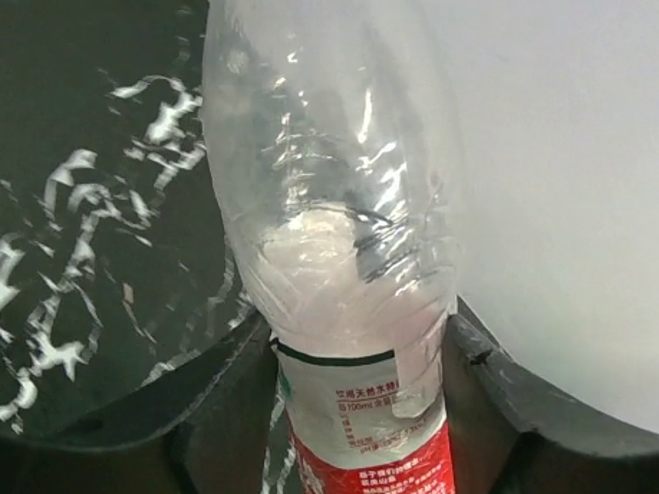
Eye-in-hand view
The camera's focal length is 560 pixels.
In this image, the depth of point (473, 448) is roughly 9.9 cm.
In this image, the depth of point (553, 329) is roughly 58.8 cm.
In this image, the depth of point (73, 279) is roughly 24.1 cm.
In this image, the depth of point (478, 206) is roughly 43.7 cm.
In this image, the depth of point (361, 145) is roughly 10.9 cm.
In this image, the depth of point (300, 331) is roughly 11.8 cm.
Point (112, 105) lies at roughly 26.8 cm from the camera.
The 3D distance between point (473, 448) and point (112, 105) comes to 23.4 cm.
